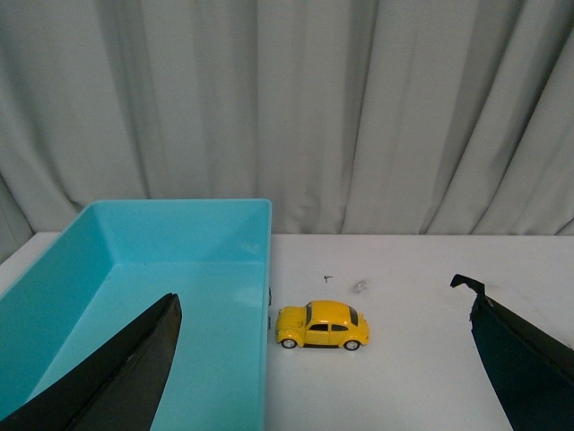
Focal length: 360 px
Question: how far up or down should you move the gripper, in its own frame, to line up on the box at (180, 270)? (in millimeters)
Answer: It's 244 mm down.

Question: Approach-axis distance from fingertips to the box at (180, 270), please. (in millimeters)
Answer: Approximately 325 mm.

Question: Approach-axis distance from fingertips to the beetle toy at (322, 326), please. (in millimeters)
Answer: Approximately 197 mm.

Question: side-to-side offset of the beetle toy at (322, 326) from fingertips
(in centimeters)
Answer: 3.0 cm to the right or so.

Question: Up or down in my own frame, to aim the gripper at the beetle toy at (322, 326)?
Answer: Move down.

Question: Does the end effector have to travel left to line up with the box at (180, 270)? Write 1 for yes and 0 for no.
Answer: 1

